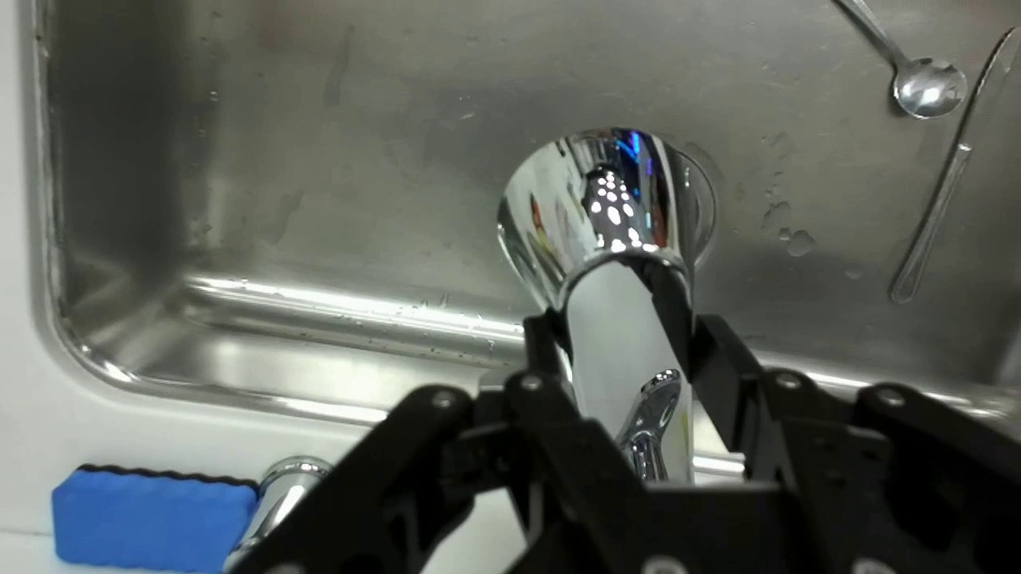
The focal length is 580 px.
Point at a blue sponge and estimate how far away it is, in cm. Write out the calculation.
Position in the image: (152, 519)
Edges: (51, 512), (246, 527)
Apparent span = sqrt((246 - 51)**2 + (527 - 512)**2) = 196 px
Actual span ~ 11.0 cm
Depth = focal length * actual span / apparent span = 580 * 11.0 / 196 = 32.6 cm
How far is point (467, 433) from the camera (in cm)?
11.4
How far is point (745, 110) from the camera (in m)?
0.45
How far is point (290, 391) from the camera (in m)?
0.40
